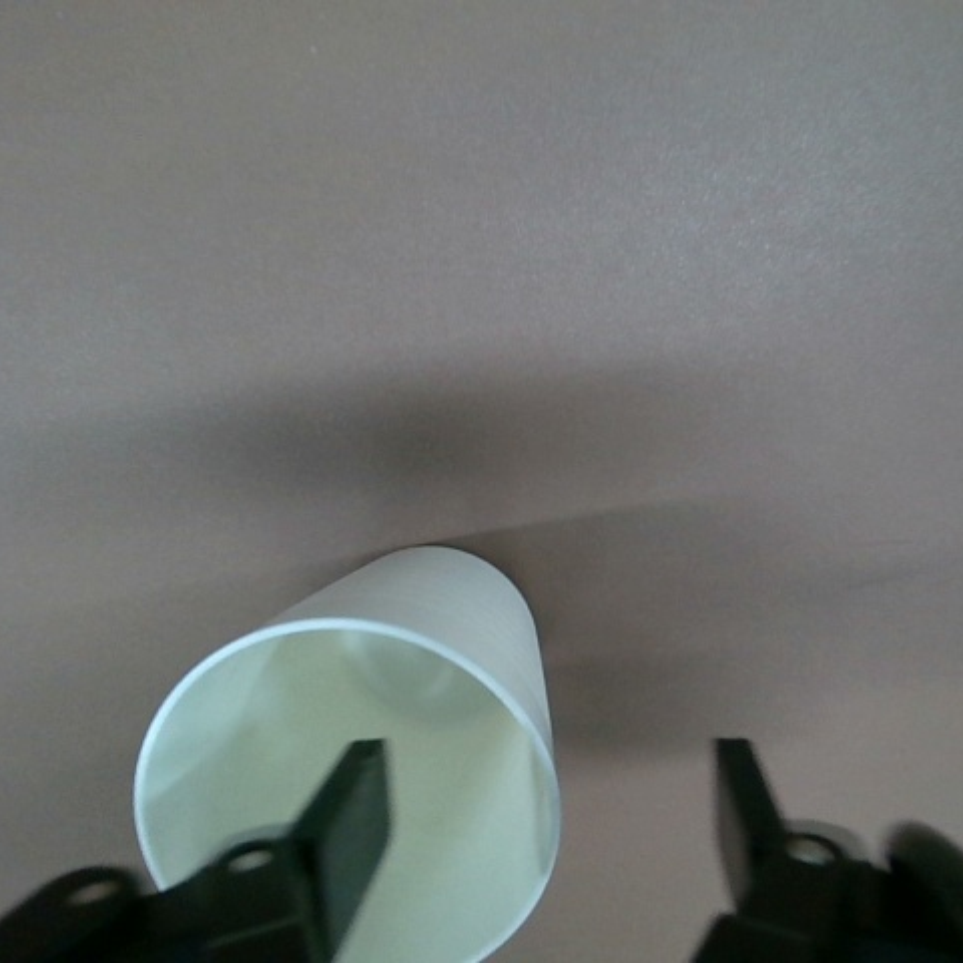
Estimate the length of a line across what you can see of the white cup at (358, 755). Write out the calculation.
Physical span ~ 7.2 cm
Edges: (141, 755), (552, 755)
Apparent span = 552 - 141 = 411 px
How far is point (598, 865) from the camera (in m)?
0.230
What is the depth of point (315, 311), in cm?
19.8
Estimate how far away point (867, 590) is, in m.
0.213
